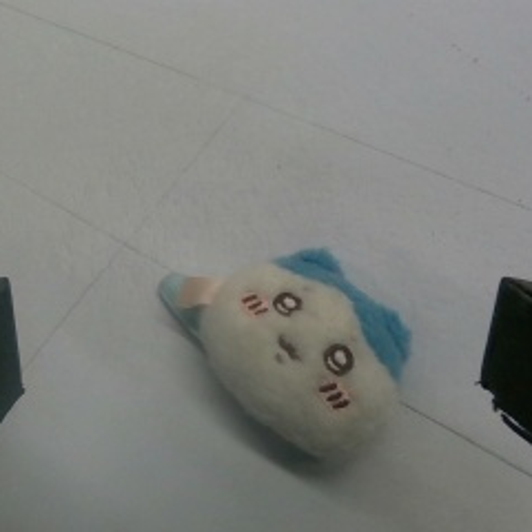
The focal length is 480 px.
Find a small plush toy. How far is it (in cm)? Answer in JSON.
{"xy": [302, 342], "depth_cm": 13.6}
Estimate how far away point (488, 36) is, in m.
0.230
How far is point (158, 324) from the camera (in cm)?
18.1
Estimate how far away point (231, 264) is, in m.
0.189
